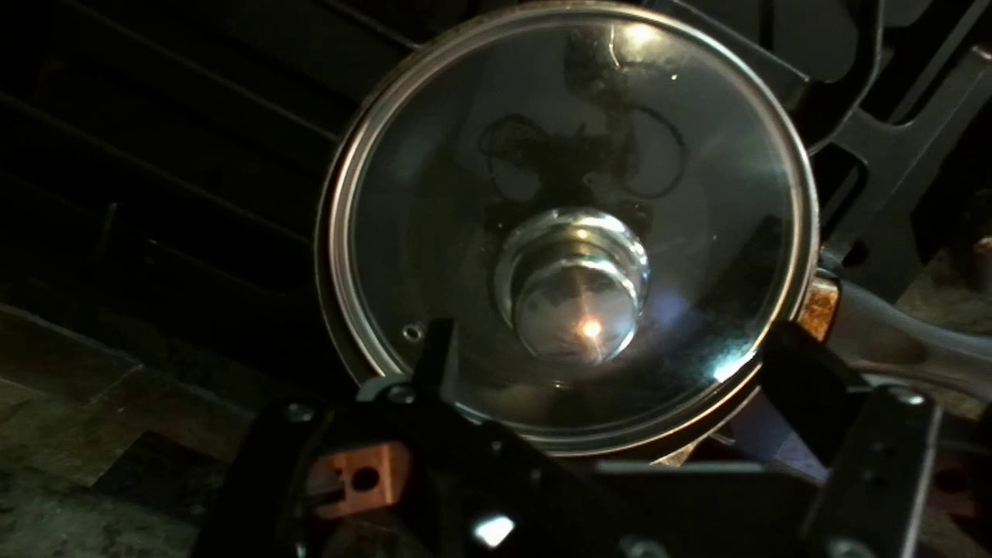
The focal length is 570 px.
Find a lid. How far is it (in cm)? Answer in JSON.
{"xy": [573, 206], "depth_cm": 21.6}
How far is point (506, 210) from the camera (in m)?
0.218
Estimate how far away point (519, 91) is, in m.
0.204
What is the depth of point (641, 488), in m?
0.091
